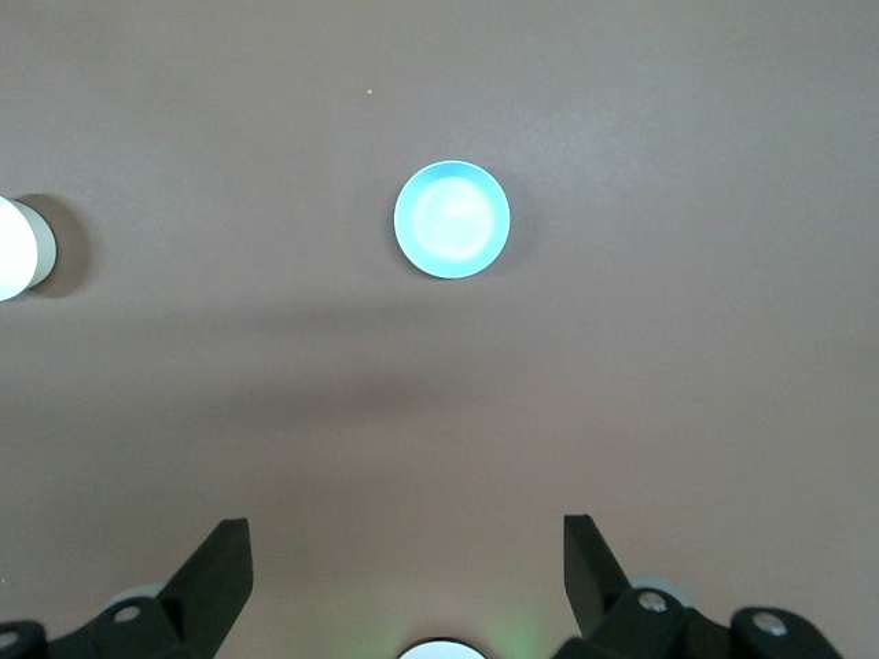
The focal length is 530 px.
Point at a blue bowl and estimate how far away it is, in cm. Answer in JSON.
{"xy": [451, 220], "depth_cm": 58.9}
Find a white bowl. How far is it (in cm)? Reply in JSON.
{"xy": [11, 246], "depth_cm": 56.1}
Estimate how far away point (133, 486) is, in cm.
67.3
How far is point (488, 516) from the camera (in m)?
0.660
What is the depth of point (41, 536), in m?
0.691
